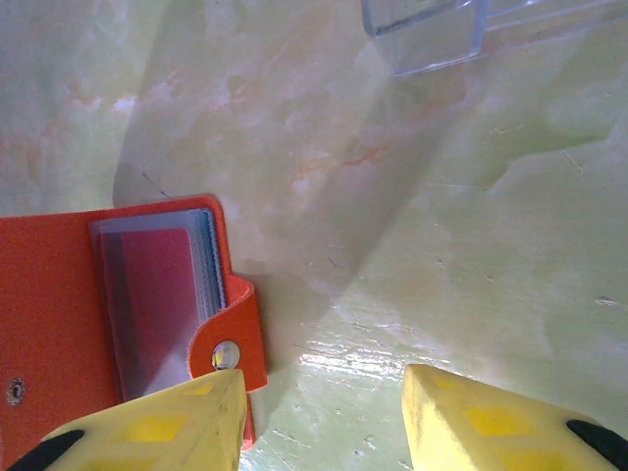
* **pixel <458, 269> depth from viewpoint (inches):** 4.0
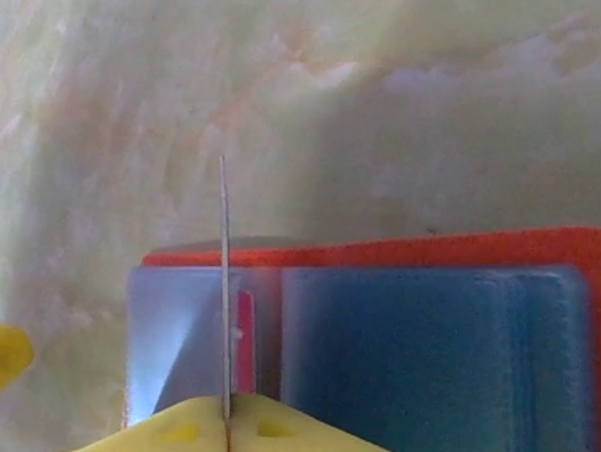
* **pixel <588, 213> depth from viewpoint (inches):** 4.2
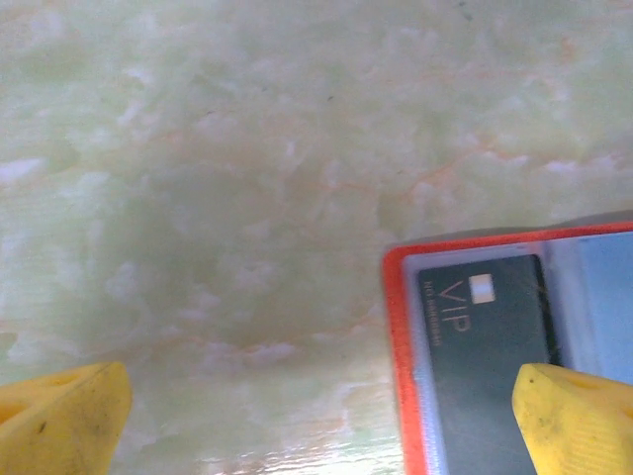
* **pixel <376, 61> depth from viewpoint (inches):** 6.8
